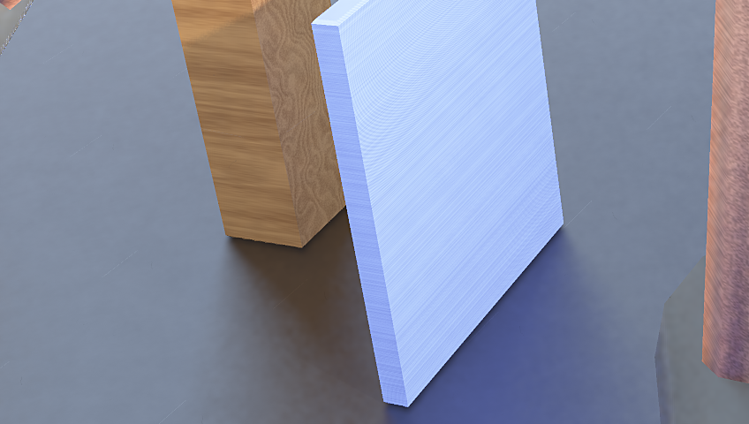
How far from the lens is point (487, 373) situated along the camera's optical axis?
226.0 centimetres

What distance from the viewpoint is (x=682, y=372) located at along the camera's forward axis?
0.549 m

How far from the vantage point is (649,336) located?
2274 millimetres

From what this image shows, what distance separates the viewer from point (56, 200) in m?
2.856

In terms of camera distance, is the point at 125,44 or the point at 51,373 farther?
the point at 125,44

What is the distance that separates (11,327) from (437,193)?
689 millimetres

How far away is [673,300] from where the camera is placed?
1.917 ft

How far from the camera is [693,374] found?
54.1 cm

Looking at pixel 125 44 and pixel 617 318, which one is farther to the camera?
pixel 125 44

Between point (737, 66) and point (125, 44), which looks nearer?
point (737, 66)

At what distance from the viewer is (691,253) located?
242.6 cm

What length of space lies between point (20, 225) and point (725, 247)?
2384mm

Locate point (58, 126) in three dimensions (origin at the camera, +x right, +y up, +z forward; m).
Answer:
(-0.532, 0.144, 3.090)

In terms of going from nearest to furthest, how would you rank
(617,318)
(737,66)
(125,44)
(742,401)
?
(737,66) → (742,401) → (617,318) → (125,44)

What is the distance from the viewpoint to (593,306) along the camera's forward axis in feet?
7.714

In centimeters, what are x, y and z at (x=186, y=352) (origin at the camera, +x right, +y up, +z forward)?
(-24.7, -18.4, 241.3)

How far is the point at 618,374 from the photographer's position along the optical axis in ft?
7.266

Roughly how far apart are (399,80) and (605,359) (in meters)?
0.441

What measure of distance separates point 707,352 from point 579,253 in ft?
6.384

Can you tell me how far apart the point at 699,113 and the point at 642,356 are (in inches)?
25.16

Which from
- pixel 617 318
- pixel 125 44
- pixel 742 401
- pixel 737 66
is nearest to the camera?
pixel 737 66

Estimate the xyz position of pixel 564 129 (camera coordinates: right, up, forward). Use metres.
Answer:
(0.289, 0.126, 2.789)

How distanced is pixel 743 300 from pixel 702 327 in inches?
1.99
